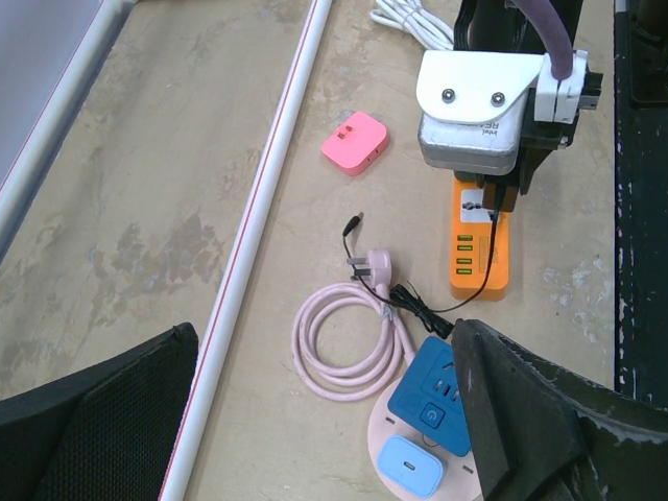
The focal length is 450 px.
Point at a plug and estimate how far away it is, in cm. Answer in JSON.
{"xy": [356, 143], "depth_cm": 48.2}
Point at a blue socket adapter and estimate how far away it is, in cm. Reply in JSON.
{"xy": [424, 402], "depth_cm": 29.3}
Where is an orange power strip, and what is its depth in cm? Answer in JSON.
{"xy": [470, 242], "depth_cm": 39.1}
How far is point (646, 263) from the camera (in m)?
0.37
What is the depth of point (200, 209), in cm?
52.1
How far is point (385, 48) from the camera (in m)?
0.55
